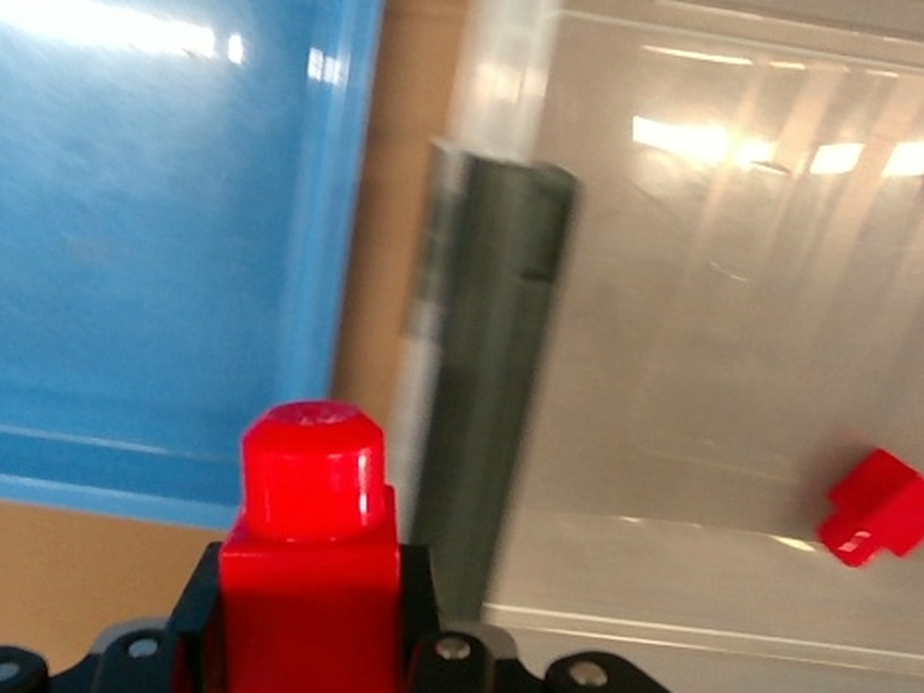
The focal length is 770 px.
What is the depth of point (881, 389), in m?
0.393
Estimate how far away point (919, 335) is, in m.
0.385
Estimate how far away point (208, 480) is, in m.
0.390
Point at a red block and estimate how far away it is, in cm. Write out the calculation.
Pixel: (311, 546)
Edges: (221, 574), (398, 571)
Span in the image = √((398 − 221)² + (574 − 571)²) = 177 px
Real span ≈ 3.1 cm
Distance from the camera = focal length × real span / span in the image = 770 × 3.1 / 177 = 13.5 cm
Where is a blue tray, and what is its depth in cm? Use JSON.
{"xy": [60, 74], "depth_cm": 35.0}
